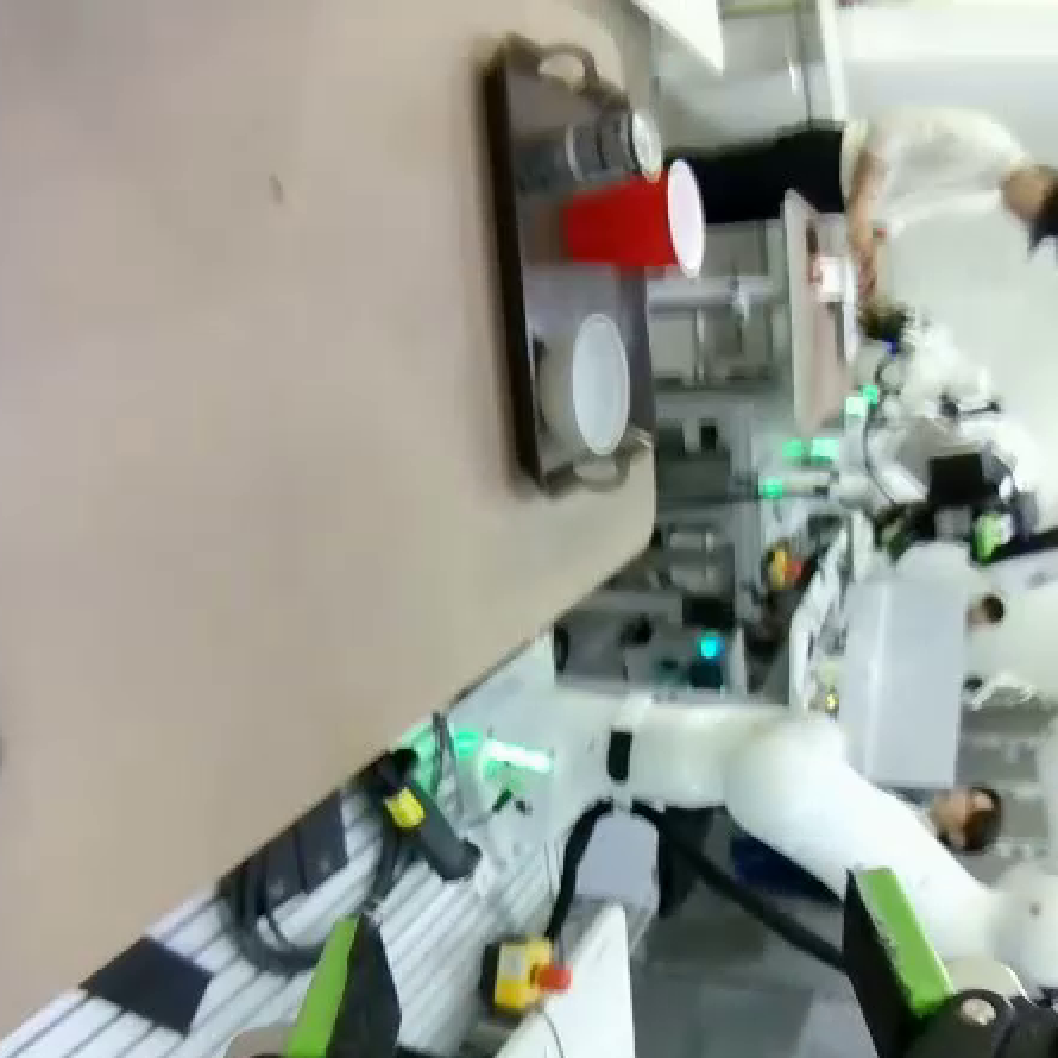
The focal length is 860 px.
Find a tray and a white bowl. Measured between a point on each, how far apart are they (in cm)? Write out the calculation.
Tray: at (550, 296), depth ≈ 73.4 cm
White bowl: at (586, 369), depth ≈ 69.0 cm
Difference across the image ≈ 8.5 cm
Depth difference = 73.4 - 69.0 = 4.4 cm
Total distance = √(difference across the image² + depth difference²) = √(8.5² + 4.4²) = 9.6 cm
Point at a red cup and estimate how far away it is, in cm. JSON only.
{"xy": [638, 224], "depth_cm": 70.0}
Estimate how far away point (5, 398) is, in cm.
29.6
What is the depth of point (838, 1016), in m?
3.35
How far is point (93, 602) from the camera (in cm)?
34.7
